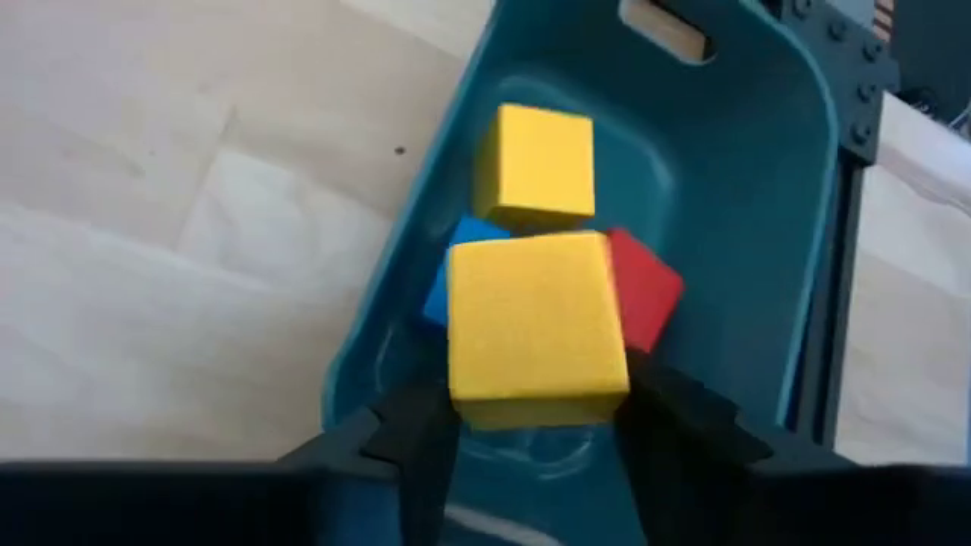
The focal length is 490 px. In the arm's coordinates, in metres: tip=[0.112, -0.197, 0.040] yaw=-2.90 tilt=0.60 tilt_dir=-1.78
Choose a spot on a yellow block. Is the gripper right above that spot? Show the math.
Yellow block: pixel (537, 364)
Where the gripper would land: (536, 357)
Gap right in the picture ~ -0.008 m
Gap up in the picture ~ -0.001 m
Picture right, in the arm's axes = (cos(yaw), sin(yaw)) = (cos(-2.90), sin(-2.90)) = (-0.971, -0.239)
Picture up, in the arm's axes = (-sin(yaw), cos(yaw)) = (0.239, -0.971)
Move = gap right * picture right + gap up * picture up = -0.008 * (-0.971, -0.239) + (-0.001) * (0.239, -0.971) = (0.008, 0.003) m
Target = tip + move = (0.112, -0.197) + (0.008, 0.003) = (0.120, -0.194) m
Distance to move = sqrt(0.008**2 + 0.003**2) = 0.009 m
Lined up (within 0.02 m)? 0.009 < 0.02, so yes
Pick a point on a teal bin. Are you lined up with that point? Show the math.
Teal bin: pixel (716, 128)
Where the gripper would land: (536, 357)
Gap right in the picture ~ 0.077 m
Gap up in the picture ~ 0.078 m
Picture right, in the arm's axes = (cos(yaw), sin(yaw)) = (cos(-2.90), sin(-2.90)) = (-0.971, -0.239)
Picture up, in the arm's axes = (-sin(yaw), cos(yaw)) = (0.239, -0.971)
Move = gap right * picture right + gap up * picture up = 0.077 * (-0.971, -0.239) + 0.078 * (0.239, -0.971) = (-0.056, -0.094) m
Target = tip + move = (0.112, -0.197) + (-0.056, -0.094) = (0.056, -0.291) m
Distance to move = sqrt((-0.056)**2 + (-0.094)**2) = 0.109 m
Lined up (within 0.02 m)? 0.109 >= 0.02, so no
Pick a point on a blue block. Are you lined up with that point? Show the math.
Blue block: pixel (474, 229)
Where the gripper would land: (536, 357)
Gap right in the picture ~ -0.009 m
Gap up in the picture ~ 0.034 m
Picture right, in the arm's axes = (cos(yaw), sin(yaw)) = (cos(-2.90), sin(-2.90)) = (-0.971, -0.239)
Picture up, in the arm's axes = (-sin(yaw), cos(yaw)) = (0.239, -0.971)
Move = gap right * picture right + gap up * picture up = -0.009 * (-0.971, -0.239) + 0.034 * (0.239, -0.971) = (0.017, -0.031) m
Target = tip + move = (0.112, -0.197) + (0.017, -0.031) = (0.129, -0.228) m
Distance to move = sqrt(0.017**2 + (-0.031)**2) = 0.035 m
Lined up (within 0.02 m)? 0.035 >= 0.02, so no
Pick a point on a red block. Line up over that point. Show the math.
Red block: pixel (648, 282)
Where the gripper would land: (536, 357)
Gap right in the picture ~ 0.045 m
Gap up in the picture ~ 0.022 m
Picture right, in the arm's axes = (cos(yaw), sin(yaw)) = (cos(-2.90), sin(-2.90)) = (-0.971, -0.239)
Picture up, in the arm's axes = (-sin(yaw), cos(yaw)) = (0.239, -0.971)
Move = gap right * picture right + gap up * picture up = 0.045 * (-0.971, -0.239) + 0.022 * (0.239, -0.971) = (-0.038, -0.032) m
Target = tip + move = (0.112, -0.197) + (-0.038, -0.032) = (0.074, -0.229) m
Distance to move = sqrt((-0.038)**2 + (-0.032)**2) = 0.050 m
Lined up to begin with (within 0.02 m)? 0.050 >= 0.02, so no
